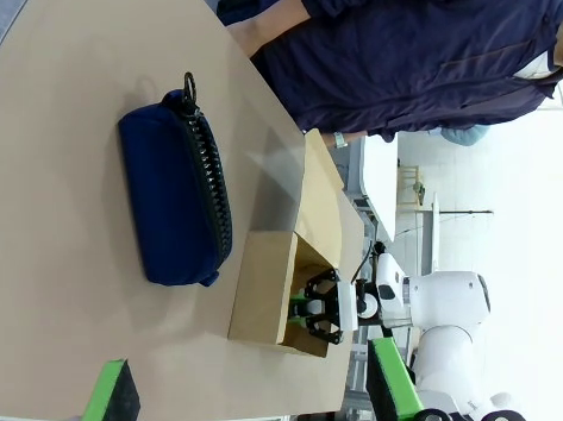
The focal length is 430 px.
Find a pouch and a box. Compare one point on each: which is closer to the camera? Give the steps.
Pouch: at (175, 192), depth ≈ 46.0 cm
Box: at (274, 290), depth ≈ 65.7 cm
Compare the depths: 46.0 < 65.7
Answer: pouch
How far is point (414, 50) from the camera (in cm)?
71.0
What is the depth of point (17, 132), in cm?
35.1
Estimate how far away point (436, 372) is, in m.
0.621
